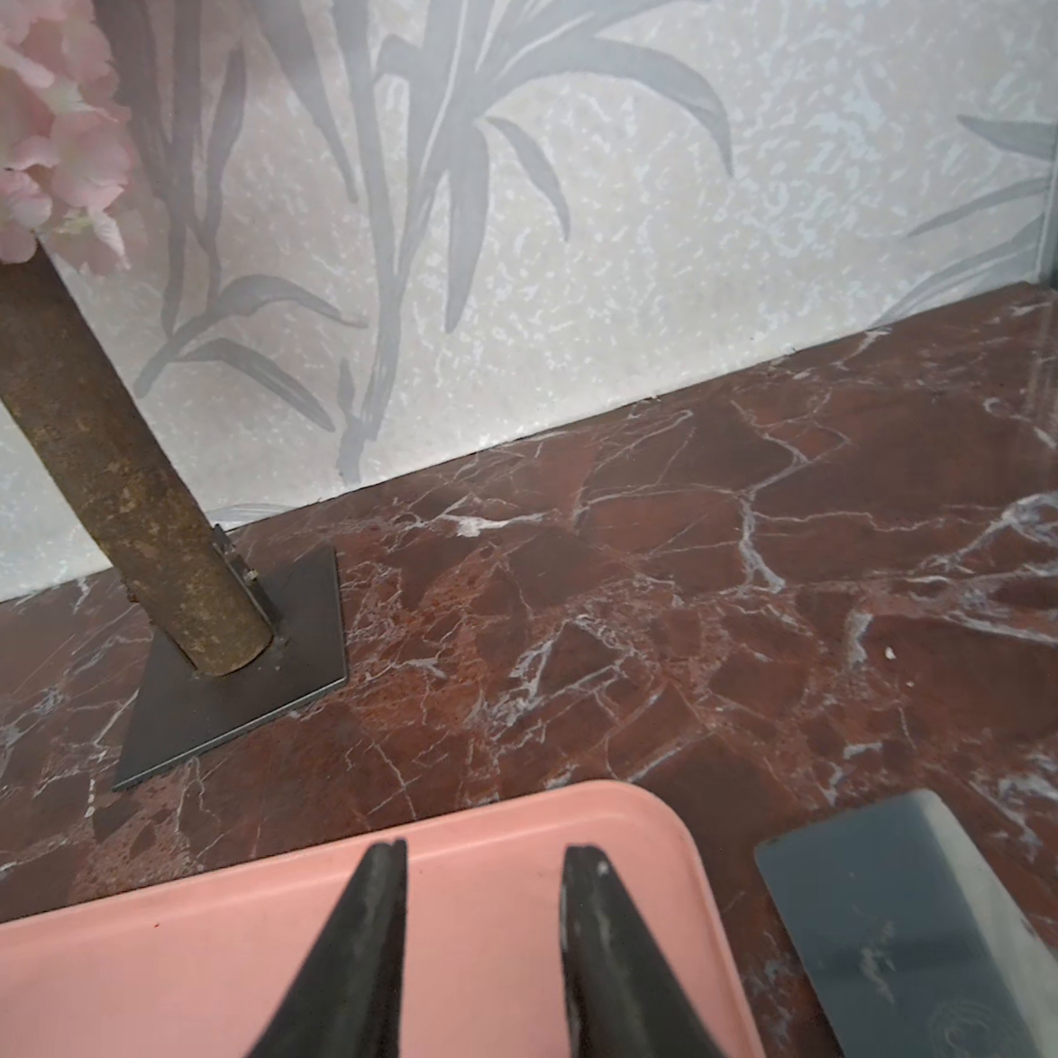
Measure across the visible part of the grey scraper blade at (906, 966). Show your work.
True size ≈ 6.3 cm
Edges: (823, 1007), (1020, 912)
Apparent size = √((1020 − 823)² + (1007 − 912)²) = 219 px
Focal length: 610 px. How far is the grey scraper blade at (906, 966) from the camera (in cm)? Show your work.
Depth = focal length × true size / apparent size = 610 × 6.3 / 219 = 17.5 cm
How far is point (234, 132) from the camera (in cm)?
43.2
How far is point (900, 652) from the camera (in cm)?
26.1
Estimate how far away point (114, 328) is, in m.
0.50
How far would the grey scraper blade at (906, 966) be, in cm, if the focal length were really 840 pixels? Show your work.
Depth = focal length × true size / apparent size = 840 × 6.3 / 219 = 24.2 cm
